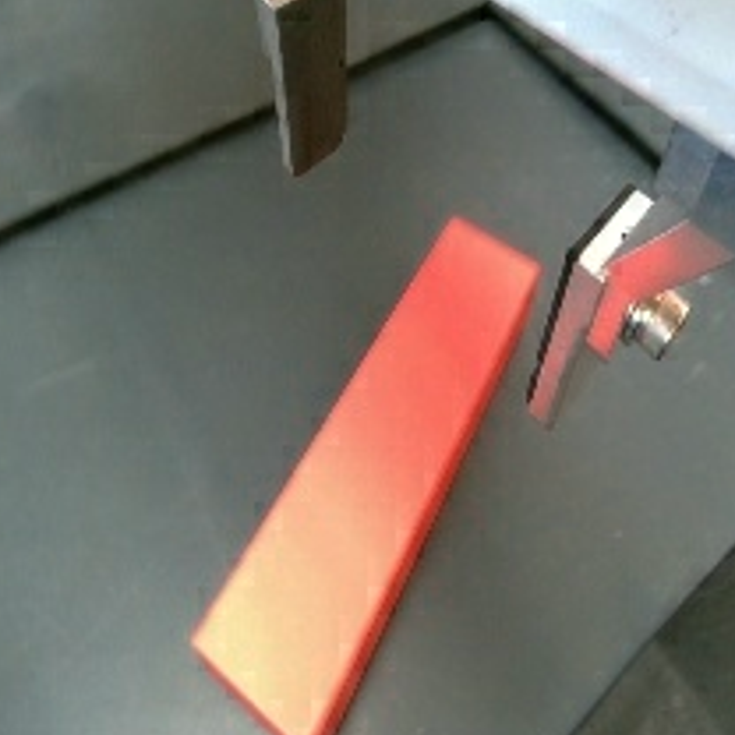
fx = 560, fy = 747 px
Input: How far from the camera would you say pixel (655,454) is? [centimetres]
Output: 20.4 centimetres.
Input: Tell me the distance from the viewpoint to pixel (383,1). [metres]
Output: 0.308 metres.
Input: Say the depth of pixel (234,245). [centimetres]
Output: 25.2 centimetres.
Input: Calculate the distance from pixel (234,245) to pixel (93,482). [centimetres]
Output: 9.7 centimetres.
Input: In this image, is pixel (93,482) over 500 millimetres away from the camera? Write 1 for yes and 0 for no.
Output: 0
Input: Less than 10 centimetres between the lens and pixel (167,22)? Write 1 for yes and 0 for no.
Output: 0
